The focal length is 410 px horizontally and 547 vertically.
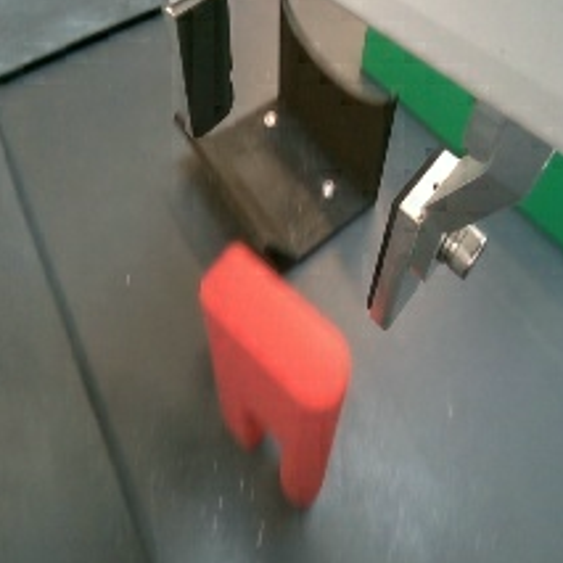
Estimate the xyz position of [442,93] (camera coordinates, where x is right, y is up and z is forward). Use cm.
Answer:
(13.0, 11.4, 33.3)

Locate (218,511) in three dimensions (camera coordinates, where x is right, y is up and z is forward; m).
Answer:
(-0.034, -0.092, 0.220)

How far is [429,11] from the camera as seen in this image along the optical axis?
70 millimetres

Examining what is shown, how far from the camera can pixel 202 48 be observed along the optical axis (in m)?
0.149

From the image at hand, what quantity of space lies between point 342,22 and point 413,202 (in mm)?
375

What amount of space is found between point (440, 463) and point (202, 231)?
0.195 metres

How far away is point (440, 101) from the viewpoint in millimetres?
339

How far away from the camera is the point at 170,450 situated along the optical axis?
0.767 feet

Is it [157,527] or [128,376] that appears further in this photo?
[128,376]

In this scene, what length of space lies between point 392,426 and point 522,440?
0.242ft

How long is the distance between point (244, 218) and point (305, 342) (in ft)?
0.418

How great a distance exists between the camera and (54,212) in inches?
12.26

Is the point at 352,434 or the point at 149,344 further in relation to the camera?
the point at 149,344

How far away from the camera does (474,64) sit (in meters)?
0.068

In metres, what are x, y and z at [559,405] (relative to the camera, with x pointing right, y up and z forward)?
(0.166, -0.056, 0.249)

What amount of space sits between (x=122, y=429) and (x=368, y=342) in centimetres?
15.5

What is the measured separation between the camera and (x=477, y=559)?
0.697ft

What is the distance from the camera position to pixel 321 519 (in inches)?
8.64

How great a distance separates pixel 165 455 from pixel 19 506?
74 mm

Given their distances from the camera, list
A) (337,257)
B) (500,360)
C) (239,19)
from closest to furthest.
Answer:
(500,360), (337,257), (239,19)

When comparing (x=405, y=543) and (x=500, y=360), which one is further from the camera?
(x=500, y=360)

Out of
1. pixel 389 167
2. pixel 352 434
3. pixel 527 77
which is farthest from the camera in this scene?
pixel 389 167

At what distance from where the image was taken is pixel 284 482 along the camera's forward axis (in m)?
0.216
